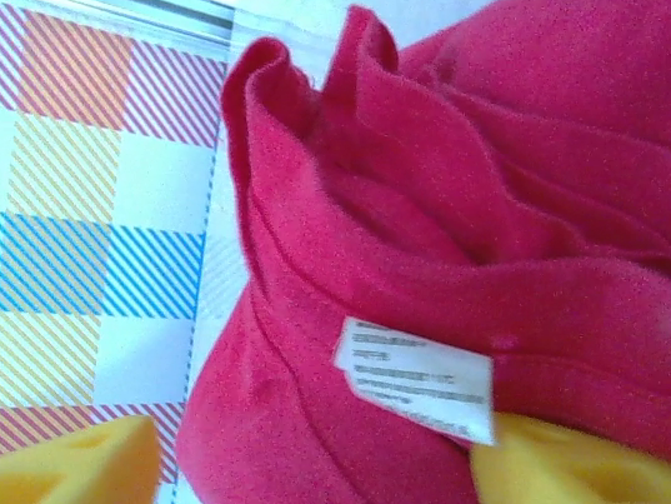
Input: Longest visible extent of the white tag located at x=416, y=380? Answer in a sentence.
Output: The longest side of the white tag located at x=416, y=380 is approximately 27 millimetres.
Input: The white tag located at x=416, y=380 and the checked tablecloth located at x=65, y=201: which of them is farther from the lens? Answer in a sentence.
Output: In terms of distance to the camera, between the white tag located at x=416, y=380 and the checked tablecloth located at x=65, y=201 the larger belongs to the checked tablecloth.
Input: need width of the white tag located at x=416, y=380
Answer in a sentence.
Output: The breadth of the white tag located at x=416, y=380 is about 13 millimetres.
